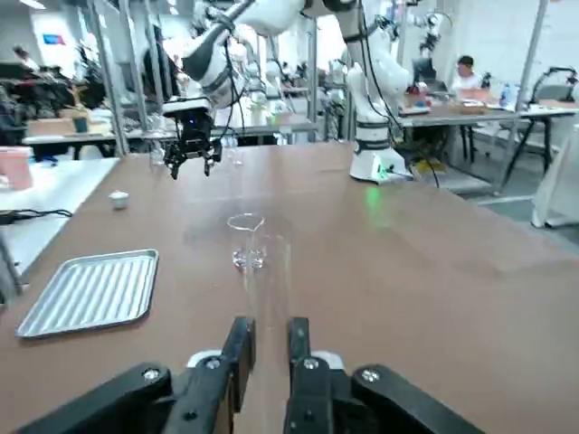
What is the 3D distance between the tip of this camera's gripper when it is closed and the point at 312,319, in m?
0.458

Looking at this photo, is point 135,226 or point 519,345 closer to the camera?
point 519,345

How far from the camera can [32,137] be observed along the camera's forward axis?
2275 mm

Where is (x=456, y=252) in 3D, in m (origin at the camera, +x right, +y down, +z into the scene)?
(0.376, 0.070, 0.795)

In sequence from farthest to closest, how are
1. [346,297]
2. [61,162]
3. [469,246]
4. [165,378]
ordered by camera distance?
[61,162] → [469,246] → [346,297] → [165,378]

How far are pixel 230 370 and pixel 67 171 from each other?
5.570 ft

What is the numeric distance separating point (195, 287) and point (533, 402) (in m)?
0.560

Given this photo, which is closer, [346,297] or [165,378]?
[165,378]

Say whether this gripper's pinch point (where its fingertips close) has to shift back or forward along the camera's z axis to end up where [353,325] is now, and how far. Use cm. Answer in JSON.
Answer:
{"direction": "forward", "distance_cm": 42.7}

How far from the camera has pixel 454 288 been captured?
669mm

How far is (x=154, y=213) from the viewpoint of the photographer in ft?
3.385

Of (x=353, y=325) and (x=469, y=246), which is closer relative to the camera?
(x=353, y=325)

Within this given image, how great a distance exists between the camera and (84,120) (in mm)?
2347

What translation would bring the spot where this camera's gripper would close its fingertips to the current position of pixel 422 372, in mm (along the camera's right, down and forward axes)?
(193, 162, 334)

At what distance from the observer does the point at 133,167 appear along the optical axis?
1518 millimetres

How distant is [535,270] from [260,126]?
209.1cm

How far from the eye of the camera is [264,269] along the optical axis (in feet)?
0.509

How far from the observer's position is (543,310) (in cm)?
60.7

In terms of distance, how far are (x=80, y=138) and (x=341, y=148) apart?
167.7cm

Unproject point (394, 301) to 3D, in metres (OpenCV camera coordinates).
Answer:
(0.189, 0.145, 0.637)

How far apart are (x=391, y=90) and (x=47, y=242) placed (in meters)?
1.072

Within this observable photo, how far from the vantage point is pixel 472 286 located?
677mm

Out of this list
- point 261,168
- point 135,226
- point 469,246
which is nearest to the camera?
point 469,246

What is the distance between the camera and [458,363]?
50.4 cm

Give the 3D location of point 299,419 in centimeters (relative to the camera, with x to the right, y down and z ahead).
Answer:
(0.2, 4.3, 7.6)

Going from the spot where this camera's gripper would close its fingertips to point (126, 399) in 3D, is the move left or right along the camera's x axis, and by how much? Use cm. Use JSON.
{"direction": "left", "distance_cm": 3.6}

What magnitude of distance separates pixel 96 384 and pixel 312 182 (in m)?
0.942
